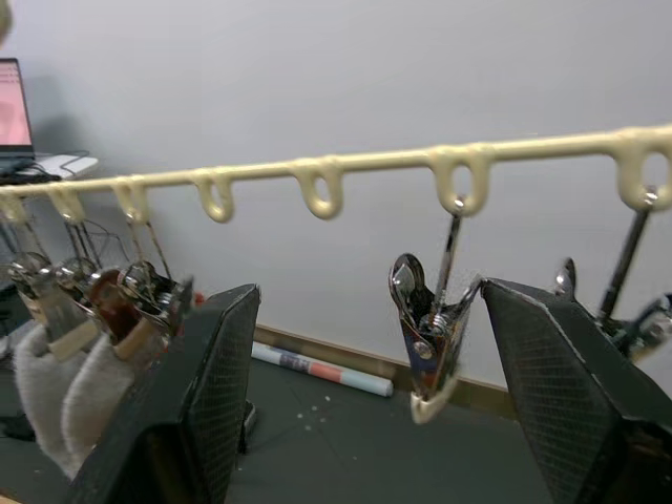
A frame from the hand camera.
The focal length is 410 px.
Prompt: What is the depth value of the surface at (543, 318)?
A. 2 centimetres
B. 8 centimetres
C. 14 centimetres
D. 4 centimetres
Response: B

Prompt: What is the depth value of the surface at (552, 440)?
A. 7 centimetres
B. 12 centimetres
Response: A

Prompt: What is the depth value of the surface at (328, 376)?
A. 324 centimetres
B. 114 centimetres
C. 547 centimetres
D. 192 centimetres
Response: B

Prompt: What is the depth value of the surface at (212, 348)?
A. 7 centimetres
B. 4 centimetres
Response: A

Prompt: What is the depth value of the surface at (338, 369)?
A. 114 centimetres
B. 69 centimetres
Response: A

